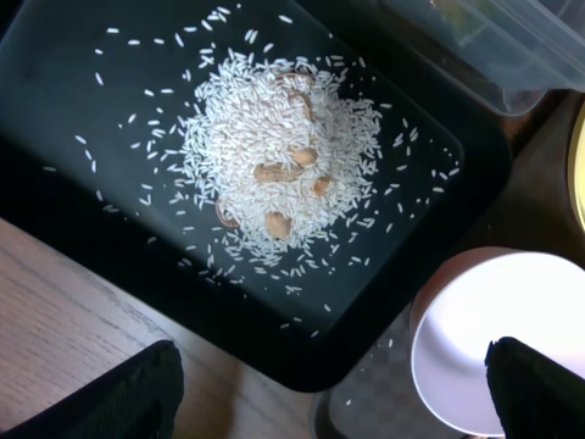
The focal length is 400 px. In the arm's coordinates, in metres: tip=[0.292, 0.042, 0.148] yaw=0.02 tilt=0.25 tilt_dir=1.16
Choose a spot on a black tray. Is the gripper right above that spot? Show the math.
Black tray: at (40, 101)
Where the gripper would land: (304, 219)
Error right in the picture ≈ -0.146 m
Error up in the picture ≈ 0.068 m
Picture right, in the arm's axes = (cos(yaw), sin(yaw)) = (cos(0.02), sin(0.02)) = (1.000, 0.020)
Picture up, in the arm's axes = (-sin(yaw), cos(yaw)) = (-0.020, 1.000)
Move = error right · picture right + error up · picture up = -0.146 · (1.000, 0.020) + 0.068 · (-0.020, 1.000) = (-0.147, 0.065) m
Goal = tip + move = (0.292, 0.042) + (-0.147, 0.065) = (0.145, 0.107) m
Distance to move = √((-0.147)² + 0.065²) = 0.161 m
Lined up (within 0.02 m)? 0.161 ≥ 0.02, so no
